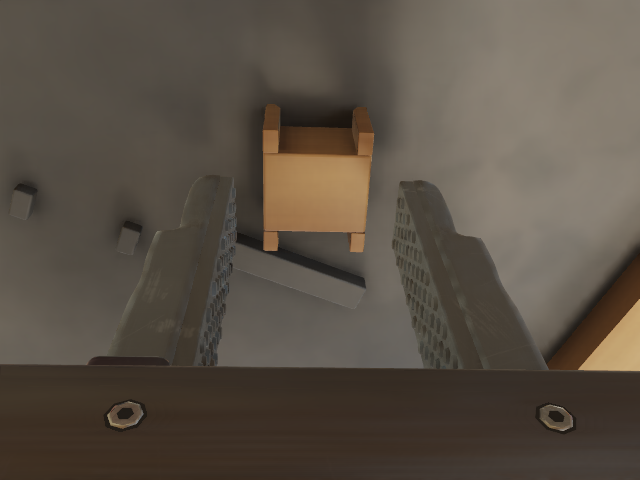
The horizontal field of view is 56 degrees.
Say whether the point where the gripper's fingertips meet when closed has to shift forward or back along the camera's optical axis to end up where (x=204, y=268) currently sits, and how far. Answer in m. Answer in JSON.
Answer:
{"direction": "back", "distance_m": 0.044}

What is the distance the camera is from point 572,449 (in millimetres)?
68

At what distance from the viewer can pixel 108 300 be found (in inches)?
8.48

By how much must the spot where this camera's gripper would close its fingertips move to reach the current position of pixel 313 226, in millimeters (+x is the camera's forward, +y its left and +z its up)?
(14, 1, -4)

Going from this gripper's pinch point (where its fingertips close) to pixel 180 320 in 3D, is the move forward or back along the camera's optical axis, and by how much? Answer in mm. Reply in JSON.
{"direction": "back", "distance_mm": 60}

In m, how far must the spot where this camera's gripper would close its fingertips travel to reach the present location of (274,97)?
0.04

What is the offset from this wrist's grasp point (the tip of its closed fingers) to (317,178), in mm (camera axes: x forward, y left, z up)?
(6, 0, 9)

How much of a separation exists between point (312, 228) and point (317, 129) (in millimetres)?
30

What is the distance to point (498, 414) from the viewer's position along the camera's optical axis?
72 millimetres

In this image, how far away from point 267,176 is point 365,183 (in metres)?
0.03

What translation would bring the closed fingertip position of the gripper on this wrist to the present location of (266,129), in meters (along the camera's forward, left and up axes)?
(-0.002, 0.013, 0.022)

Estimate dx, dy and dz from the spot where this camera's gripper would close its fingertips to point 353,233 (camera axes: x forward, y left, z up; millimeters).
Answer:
(15, -11, -6)

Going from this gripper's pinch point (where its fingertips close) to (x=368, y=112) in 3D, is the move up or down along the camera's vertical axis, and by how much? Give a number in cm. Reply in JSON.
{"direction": "up", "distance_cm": 3.1}

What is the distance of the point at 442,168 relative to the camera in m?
0.19

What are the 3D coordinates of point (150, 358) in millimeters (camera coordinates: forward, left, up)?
(91, 26, -18)

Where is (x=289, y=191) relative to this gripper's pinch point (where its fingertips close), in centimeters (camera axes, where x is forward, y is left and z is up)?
(0.7, 0.7, 0.6)

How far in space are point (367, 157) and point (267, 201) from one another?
0.03 m

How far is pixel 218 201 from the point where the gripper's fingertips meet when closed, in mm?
30

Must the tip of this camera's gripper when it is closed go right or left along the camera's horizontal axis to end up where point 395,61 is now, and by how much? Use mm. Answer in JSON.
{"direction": "right", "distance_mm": 23}

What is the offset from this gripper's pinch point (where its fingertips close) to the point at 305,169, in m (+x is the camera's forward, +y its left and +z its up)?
(0.004, 0.003, 0.012)
